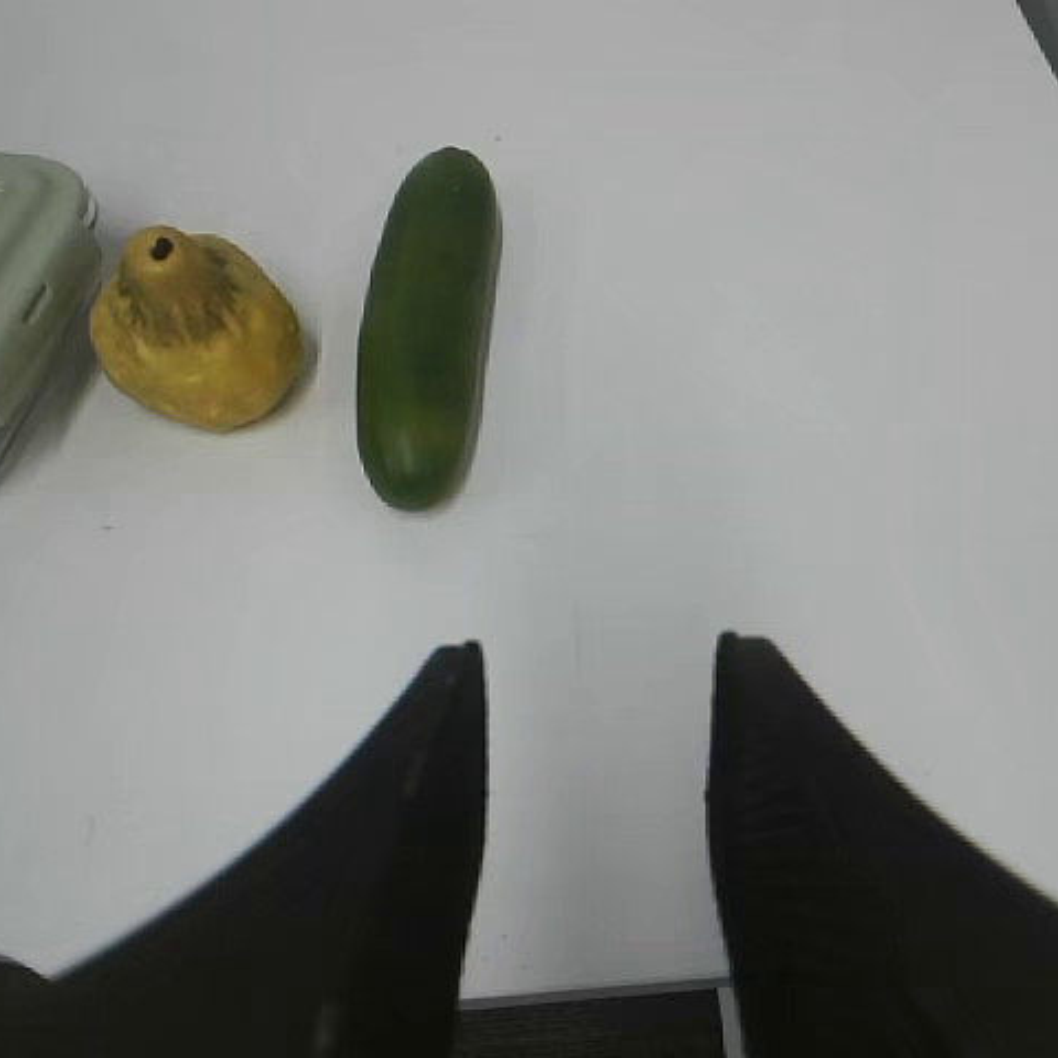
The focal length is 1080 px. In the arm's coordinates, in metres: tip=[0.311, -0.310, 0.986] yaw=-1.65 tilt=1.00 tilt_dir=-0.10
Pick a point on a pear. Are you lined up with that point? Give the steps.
Pear: pixel (195, 331)
Going straight down, the gripper lands at: (562, 1000)
Error right in the picture ≈ -0.125 m
Error up in the picture ≈ 0.201 m
Picture right, in the arm's axes = (cos(yaw), sin(yaw)) = (cos(-1.65), sin(-1.65)) = (-0.079, -0.997)
Picture up, in the arm's axes = (-sin(yaw), cos(yaw)) = (0.997, -0.079)
Move = error right * picture right + error up * picture up = -0.125 * (-0.079, -0.997) + 0.201 * (0.997, -0.079) = (0.210, 0.109) m
Goal = tip + move = (0.311, -0.310) + (0.210, 0.109) = (0.521, -0.201) m
Length of the move = sqrt(0.210^2 + 0.109^2) = 0.237 m
Lined up (within 0.02 m)? 0.237 >= 0.02, so no
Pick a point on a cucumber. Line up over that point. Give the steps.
Cucumber: pixel (430, 298)
Going straight down, the gripper lands at: (562, 1000)
Error right in the picture ≈ -0.051 m
Error up in the picture ≈ 0.233 m
Picture right, in the arm's axes = (cos(yaw), sin(yaw)) = (cos(-1.65), sin(-1.65)) = (-0.079, -0.997)
Picture up, in the arm's axes = (-sin(yaw), cos(yaw)) = (0.997, -0.079)
Move = error right * picture right + error up * picture up = -0.051 * (-0.079, -0.997) + 0.233 * (0.997, -0.079) = (0.236, 0.032) m
Goal = tip + move = (0.311, -0.310) + (0.236, 0.032) = (0.547, -0.278) m
Length of the move = sqrt(0.236^2 + 0.032^2) = 0.238 m
Lined up to begin with (within 0.02 m)? 0.238 >= 0.02, so no
